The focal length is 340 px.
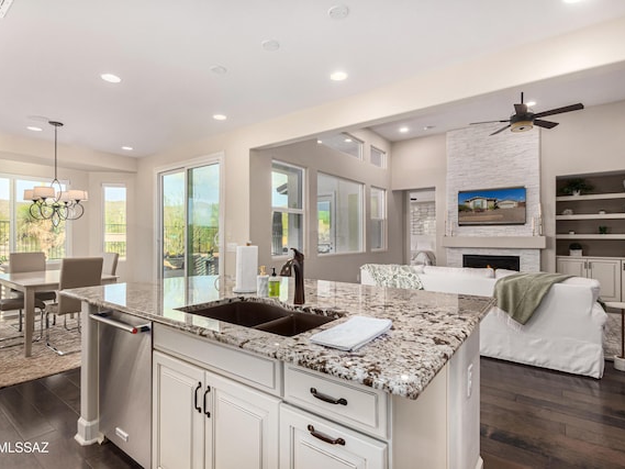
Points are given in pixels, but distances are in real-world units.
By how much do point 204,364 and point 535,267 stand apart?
6772 millimetres

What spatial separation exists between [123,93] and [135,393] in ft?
10.2

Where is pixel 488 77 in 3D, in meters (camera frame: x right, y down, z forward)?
(1.49, -1.34, 2.95)

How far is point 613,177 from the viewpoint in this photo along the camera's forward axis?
6.52 m

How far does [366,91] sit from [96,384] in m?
3.45

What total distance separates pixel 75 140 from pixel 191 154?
1.71 metres

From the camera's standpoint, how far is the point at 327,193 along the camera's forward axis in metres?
6.28

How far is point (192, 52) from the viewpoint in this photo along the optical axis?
2.79 meters

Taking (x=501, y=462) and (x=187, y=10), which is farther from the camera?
(x=187, y=10)

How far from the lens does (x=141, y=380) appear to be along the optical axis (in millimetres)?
1735

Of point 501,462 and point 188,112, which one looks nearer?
point 501,462

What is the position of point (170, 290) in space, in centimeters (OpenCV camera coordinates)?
(-92, 36, 219)

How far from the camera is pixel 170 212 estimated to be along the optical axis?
5.91 meters

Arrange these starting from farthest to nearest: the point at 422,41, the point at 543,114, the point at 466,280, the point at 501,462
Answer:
the point at 543,114, the point at 466,280, the point at 422,41, the point at 501,462

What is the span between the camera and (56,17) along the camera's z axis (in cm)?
229

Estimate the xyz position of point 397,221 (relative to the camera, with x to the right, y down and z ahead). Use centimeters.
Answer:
(204, -32, 836)

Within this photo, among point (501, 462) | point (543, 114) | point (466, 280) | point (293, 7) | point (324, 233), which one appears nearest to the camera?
point (501, 462)

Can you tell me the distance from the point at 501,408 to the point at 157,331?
2.40 meters

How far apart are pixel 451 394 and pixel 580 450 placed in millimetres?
1374

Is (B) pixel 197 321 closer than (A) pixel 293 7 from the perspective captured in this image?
Yes

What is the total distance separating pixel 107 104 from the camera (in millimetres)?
3810

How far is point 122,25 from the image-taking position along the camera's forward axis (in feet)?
7.91

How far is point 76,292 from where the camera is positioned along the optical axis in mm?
2079
